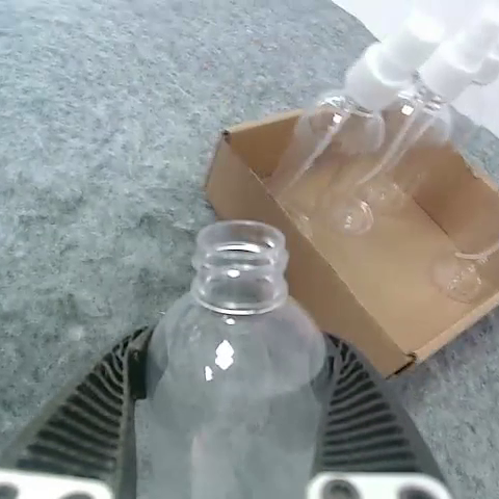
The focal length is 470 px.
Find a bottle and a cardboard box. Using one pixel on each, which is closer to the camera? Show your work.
Bottle: pixel (237, 353), depth ~ 10.7 cm
Cardboard box: pixel (367, 290), depth ~ 28.9 cm
Depths: 10.7 < 28.9
Closer to the camera: bottle
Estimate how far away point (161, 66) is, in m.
0.355
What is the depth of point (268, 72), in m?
0.393
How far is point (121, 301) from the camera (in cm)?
23.9
